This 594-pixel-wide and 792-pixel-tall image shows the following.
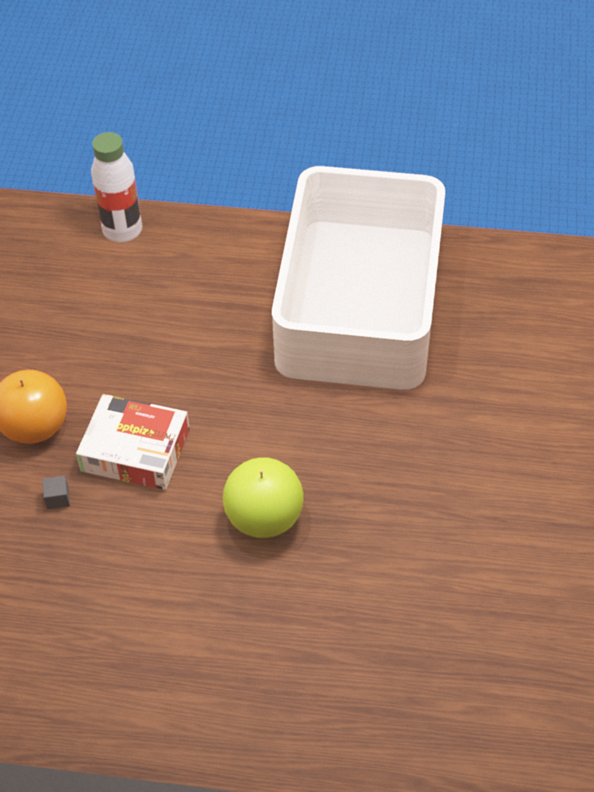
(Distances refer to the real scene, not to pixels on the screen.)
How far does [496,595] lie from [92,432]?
39.5 centimetres

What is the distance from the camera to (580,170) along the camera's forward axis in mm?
2768

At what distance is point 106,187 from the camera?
1352 mm

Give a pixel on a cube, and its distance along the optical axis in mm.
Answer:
[56, 492], 1202 mm

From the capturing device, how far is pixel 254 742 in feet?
3.538

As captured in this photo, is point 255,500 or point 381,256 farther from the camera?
point 381,256

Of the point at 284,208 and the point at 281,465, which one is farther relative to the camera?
the point at 284,208

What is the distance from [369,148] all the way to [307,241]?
57.64 inches

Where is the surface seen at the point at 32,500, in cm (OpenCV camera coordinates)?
(-24.3, 9.6, 122.1)

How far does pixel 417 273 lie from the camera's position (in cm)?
137.7

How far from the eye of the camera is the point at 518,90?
2921 mm

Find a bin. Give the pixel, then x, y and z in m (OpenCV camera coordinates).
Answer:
(359,278), at (0.064, -0.122, 1.374)

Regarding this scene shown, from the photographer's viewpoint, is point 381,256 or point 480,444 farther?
point 381,256

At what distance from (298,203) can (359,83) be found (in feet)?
5.538

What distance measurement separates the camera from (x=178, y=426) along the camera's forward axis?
4.041ft

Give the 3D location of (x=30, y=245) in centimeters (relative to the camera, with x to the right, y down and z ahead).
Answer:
(-28.3, -16.0, 141.4)

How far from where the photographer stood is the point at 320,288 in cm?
136.6

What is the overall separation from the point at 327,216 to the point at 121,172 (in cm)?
22.4

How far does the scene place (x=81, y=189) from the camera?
2.761 meters
